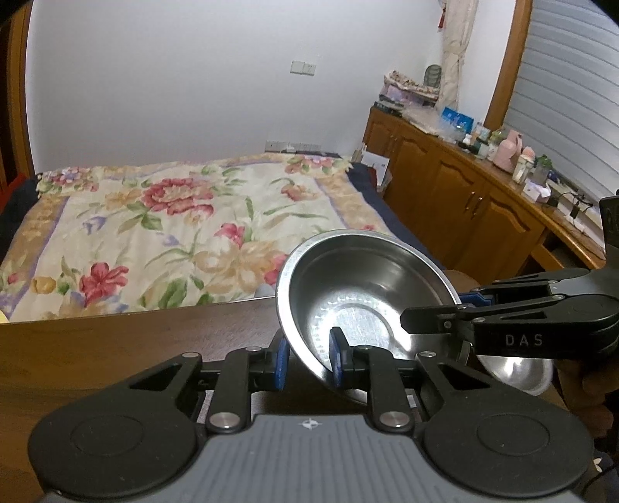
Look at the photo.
Locate a bowl and estimate the distance from the camera (centimetres). -> x=360, y=293, 21.7 cm
Depth to the surface at x=94, y=259, please. Use centimetres. -> 59.5 cm
How much is the distance from the surface at x=498, y=272 to the cabinet seen at x=445, y=185? Use centimetres. -> 56.3 cm
At which pixel can you see a bed, and how far away, in centimetres? -> x=173, y=232, 74.0 cm
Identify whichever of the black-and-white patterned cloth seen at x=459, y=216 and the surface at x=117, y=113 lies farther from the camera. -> Not found
